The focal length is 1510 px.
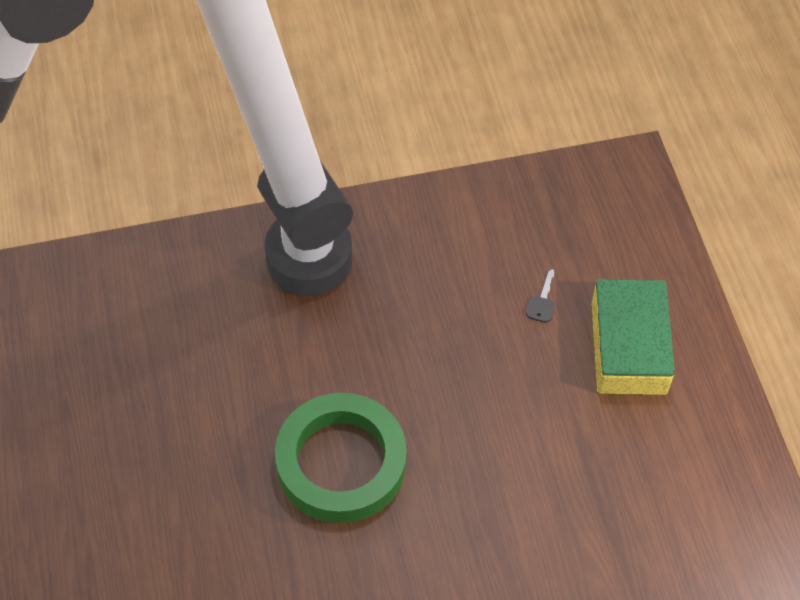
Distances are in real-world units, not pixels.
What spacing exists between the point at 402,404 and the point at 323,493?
12.0 centimetres

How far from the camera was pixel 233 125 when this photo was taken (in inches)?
93.14

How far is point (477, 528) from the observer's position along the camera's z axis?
1.27 metres

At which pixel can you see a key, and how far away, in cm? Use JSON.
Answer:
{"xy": [542, 303], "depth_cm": 138.3}

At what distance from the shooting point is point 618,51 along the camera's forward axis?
2455 millimetres

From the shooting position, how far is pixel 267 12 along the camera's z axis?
109.0 centimetres

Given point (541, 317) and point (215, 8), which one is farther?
point (541, 317)

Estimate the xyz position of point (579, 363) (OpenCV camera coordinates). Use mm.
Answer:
(161, 57, 1354)

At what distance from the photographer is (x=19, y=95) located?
7.852 feet

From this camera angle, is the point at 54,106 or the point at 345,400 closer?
the point at 345,400

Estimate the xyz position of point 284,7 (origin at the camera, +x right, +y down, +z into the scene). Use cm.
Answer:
(-19.2, -48.5, 249.8)

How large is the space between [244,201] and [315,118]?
19.2 centimetres

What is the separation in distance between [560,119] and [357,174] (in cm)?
33.7

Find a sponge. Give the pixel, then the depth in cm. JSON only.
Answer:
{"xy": [632, 337], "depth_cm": 132.3}

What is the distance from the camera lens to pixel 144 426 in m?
1.32

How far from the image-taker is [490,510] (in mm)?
1277

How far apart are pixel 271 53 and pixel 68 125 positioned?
132.2cm

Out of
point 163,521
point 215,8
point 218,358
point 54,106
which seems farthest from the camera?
point 54,106

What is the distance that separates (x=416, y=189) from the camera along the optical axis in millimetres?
1454
